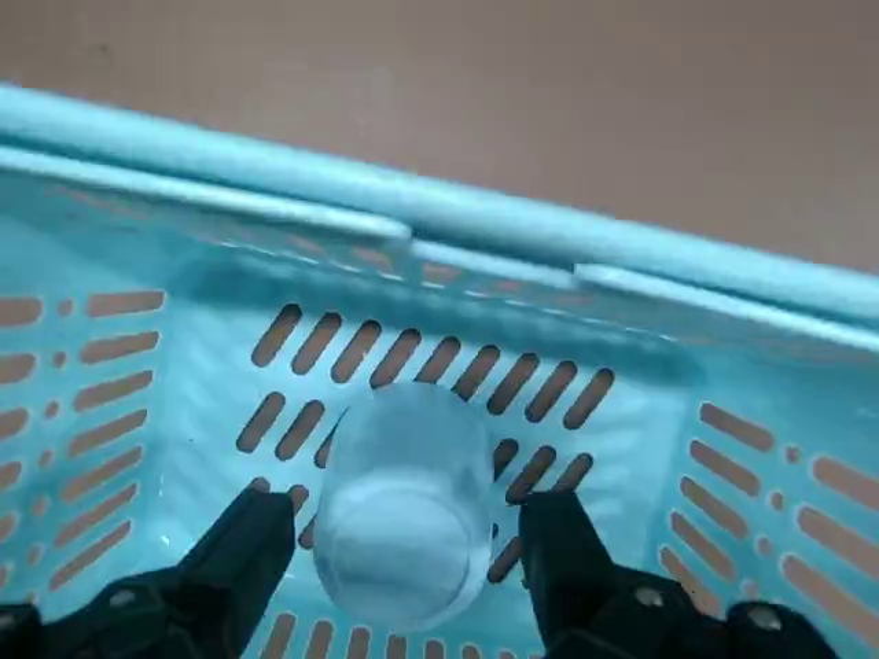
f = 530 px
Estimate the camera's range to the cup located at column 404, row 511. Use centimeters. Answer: 15.8 cm
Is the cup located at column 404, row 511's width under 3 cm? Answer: No
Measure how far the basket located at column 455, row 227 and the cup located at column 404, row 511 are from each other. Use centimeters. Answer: 9.9 cm
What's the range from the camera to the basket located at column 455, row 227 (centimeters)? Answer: 9.0 cm
